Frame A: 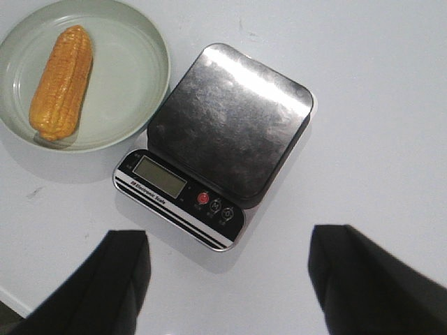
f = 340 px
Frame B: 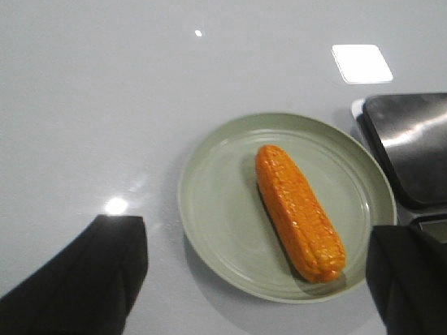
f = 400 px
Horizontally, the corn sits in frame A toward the left.
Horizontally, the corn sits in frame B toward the right.
